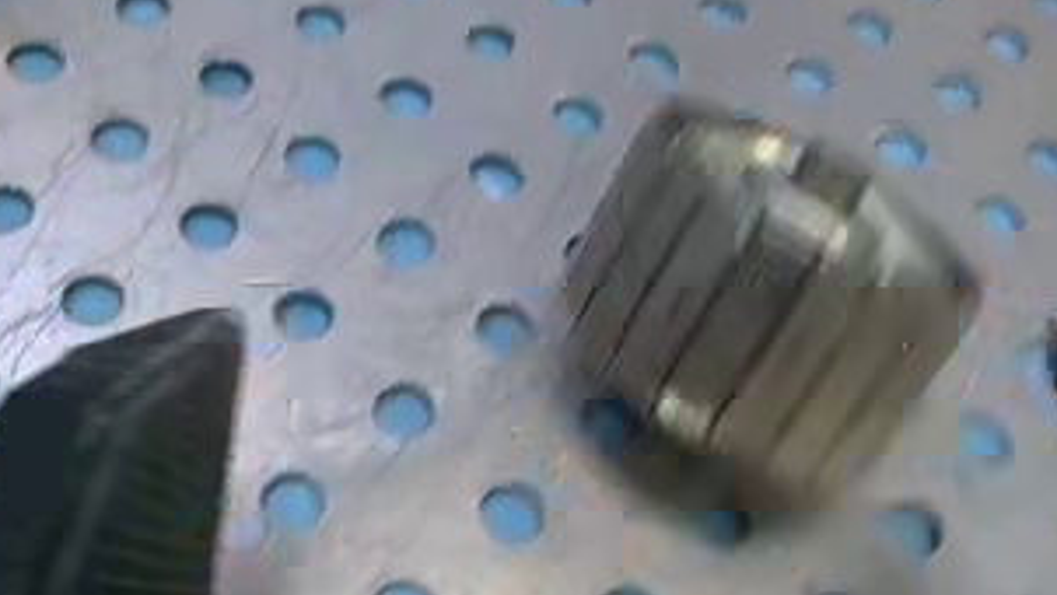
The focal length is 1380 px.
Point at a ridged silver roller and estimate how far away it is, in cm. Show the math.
Location: (764, 299)
Edge pixels: (604, 203), (918, 394)
Apparent size = sqrt((918 - 604)^2 + (394 - 203)^2) = 368 px
Physical size: about 3.5 cm
Distance = focal length * physical size / apparent size = 1380 * 3.5 / 368 = 13.1 cm
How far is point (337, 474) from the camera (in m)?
0.132
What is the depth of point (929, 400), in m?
0.150
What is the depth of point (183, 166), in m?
0.150
